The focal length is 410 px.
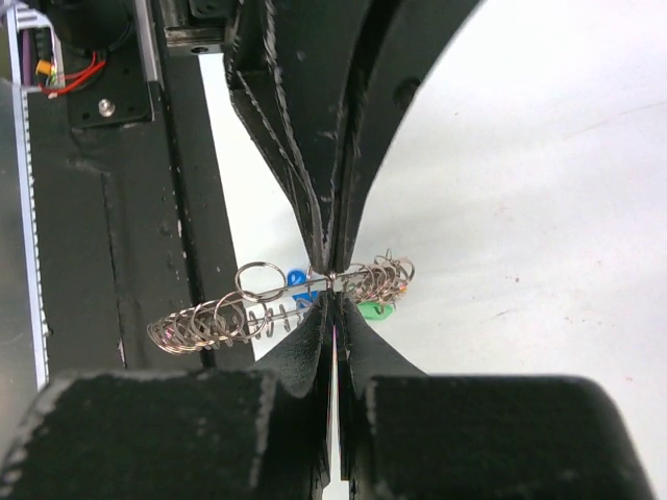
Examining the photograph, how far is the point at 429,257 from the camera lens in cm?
37.8

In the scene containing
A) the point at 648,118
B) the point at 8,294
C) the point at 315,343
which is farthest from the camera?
the point at 648,118

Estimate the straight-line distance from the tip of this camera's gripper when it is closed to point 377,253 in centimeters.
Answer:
22.8

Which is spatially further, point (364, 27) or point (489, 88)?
point (489, 88)

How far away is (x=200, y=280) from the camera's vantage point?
35.6cm

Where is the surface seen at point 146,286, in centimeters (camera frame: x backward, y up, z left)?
(-34.9, -3.0, 16.5)

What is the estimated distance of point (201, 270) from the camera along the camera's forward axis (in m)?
0.36

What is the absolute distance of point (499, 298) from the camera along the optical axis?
37.7cm

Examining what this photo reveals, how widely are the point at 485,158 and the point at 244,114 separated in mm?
312

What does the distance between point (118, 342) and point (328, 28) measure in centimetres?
33.3

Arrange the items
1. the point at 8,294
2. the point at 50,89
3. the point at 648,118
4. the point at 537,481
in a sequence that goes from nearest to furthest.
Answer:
the point at 537,481 → the point at 8,294 → the point at 50,89 → the point at 648,118

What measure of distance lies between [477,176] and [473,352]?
0.556 feet

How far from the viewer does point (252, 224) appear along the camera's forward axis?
1.213 ft

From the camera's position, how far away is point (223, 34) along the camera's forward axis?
0.14 meters

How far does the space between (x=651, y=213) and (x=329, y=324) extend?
1.460ft

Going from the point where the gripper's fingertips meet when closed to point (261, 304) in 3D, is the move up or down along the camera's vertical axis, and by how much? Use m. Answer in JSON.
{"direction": "down", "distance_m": 0.028}

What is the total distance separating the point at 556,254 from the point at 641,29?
294 millimetres

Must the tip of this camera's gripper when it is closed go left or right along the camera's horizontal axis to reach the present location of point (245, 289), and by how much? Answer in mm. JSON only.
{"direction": "left", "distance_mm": 80}

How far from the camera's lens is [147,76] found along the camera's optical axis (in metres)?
0.39

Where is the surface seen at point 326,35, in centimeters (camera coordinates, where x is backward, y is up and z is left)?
(-9.0, 4.8, 0.3)

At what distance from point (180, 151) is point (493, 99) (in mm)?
318

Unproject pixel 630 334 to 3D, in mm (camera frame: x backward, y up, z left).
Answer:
(-381, -78, -276)

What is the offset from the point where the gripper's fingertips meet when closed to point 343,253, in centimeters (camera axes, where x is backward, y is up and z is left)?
(-1.2, 1.6, -0.3)

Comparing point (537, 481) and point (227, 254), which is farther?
point (227, 254)

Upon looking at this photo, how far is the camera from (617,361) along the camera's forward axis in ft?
1.23

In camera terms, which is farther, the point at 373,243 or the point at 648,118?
the point at 648,118

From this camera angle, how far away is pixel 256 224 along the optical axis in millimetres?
370
